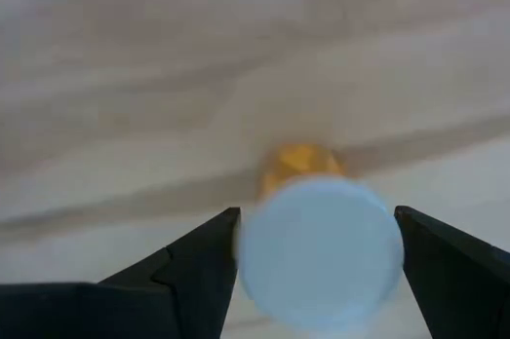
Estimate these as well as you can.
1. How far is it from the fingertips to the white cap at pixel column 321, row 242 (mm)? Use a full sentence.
The Euclidean distance from the gripper fingertips to the white cap at pixel column 321, row 242 is 29 mm.
